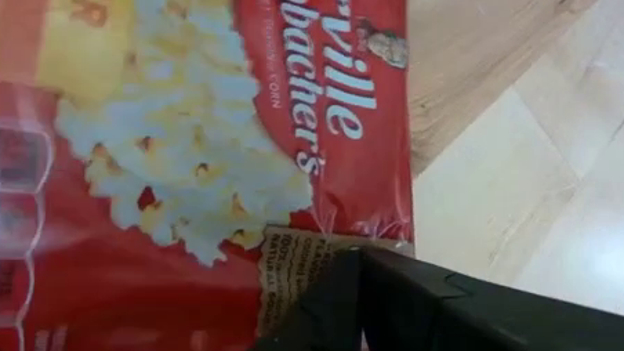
How far is the surface at (387, 223) from where the picture was taken?
Options: 24.3 cm | 38.3 cm | 9.8 cm | 15.5 cm
9.8 cm
What's the camera's distance to the surface at (4, 238)?
Options: 15.2 cm | 7.4 cm
7.4 cm
Tell me how far into the scene the surface at (249, 93) sits, measured from the camera.
Options: 19.9 cm | 9.2 cm
9.2 cm
Distance of the surface at (428, 304) from camera < 20 cm?
Options: Yes | No
Yes
Which one is closer up, the surface at (54, 288) or the surface at (355, 230)?
Options: the surface at (355, 230) | the surface at (54, 288)
the surface at (54, 288)
What's the distance to the surface at (274, 21) from the camera position?
Options: 6.5 cm | 9.6 cm
9.6 cm
how far away is the surface at (274, 21) from the surface at (355, 230)
Options: 2.4 cm | 3.4 cm | 4.8 cm
4.8 cm
What distance separates the surface at (249, 93) from the surface at (54, 288)?
Options: 5.0 cm | 8.2 cm
5.0 cm
